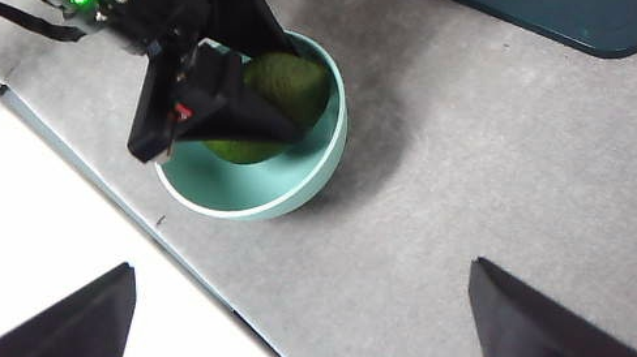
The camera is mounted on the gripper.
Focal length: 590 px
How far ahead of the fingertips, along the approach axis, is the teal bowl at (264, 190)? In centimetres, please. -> About 22.0 cm
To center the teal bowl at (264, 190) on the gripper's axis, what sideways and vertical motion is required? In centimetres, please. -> 2.4 cm to the left; 8.9 cm down
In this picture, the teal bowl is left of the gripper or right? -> Left
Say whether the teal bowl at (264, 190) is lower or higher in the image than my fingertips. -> Higher
